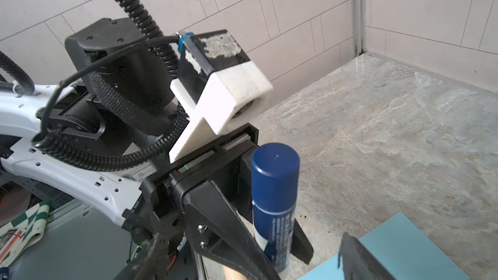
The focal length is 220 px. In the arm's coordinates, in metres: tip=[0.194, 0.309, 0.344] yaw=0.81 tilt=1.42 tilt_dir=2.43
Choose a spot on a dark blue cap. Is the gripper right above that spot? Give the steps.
Dark blue cap: at (275, 200)
Going straight down, the gripper lands: below the picture
Gap right in the picture ~ 0.012 m
Gap up in the picture ~ 0.024 m
Picture right, in the arm's axes = (cos(yaw), sin(yaw)) = (cos(0.81), sin(0.81)) = (0.689, 0.724)
Picture up, in the arm's axes = (-sin(yaw), cos(yaw)) = (-0.724, 0.689)
Move = gap right * picture right + gap up * picture up = 0.012 * (0.689, 0.724) + 0.024 * (-0.724, 0.689) = (-0.009, 0.025) m
Goal = tip + move = (0.194, 0.309) + (-0.009, 0.025) = (0.185, 0.334) m
Length of the move = sqrt((-0.009)**2 + 0.025**2) = 0.027 m
Lined up (within 0.02 m)? 0.027 >= 0.02, so no
